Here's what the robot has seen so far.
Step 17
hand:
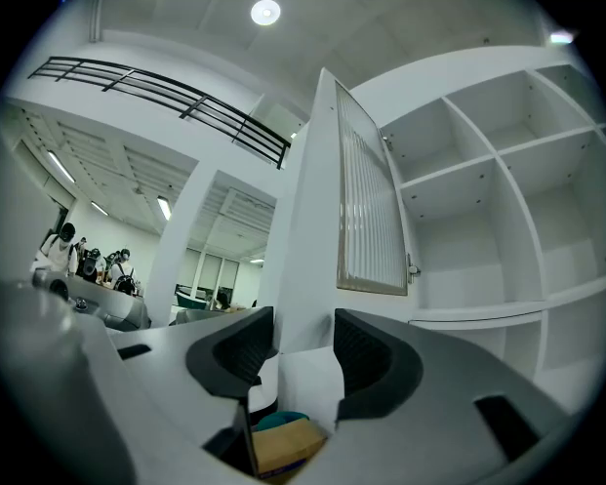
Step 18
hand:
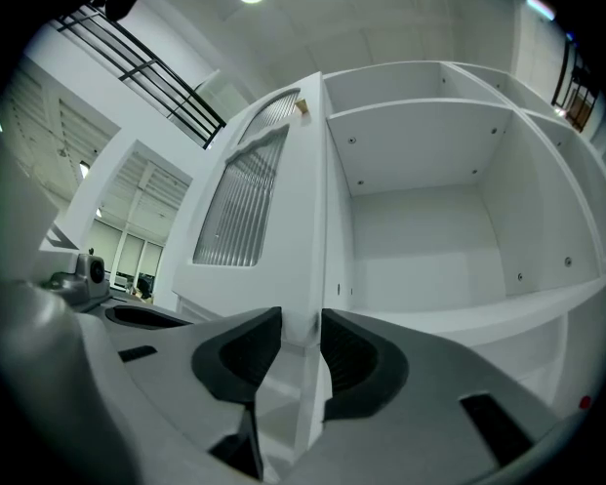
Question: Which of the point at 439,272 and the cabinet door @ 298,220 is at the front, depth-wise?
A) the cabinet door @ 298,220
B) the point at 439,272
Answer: A

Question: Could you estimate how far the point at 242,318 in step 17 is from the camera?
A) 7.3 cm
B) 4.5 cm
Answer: A

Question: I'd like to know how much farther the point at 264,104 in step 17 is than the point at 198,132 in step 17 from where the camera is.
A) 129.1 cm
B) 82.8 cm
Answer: A

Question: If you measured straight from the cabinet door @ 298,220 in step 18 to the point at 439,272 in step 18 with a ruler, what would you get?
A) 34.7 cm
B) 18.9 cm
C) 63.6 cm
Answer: A

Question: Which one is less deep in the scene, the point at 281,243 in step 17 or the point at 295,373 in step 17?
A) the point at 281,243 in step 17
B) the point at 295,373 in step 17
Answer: B

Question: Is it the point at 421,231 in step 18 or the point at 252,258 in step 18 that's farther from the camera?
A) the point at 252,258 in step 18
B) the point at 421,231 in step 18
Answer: B

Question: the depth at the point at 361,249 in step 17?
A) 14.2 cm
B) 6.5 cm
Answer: A

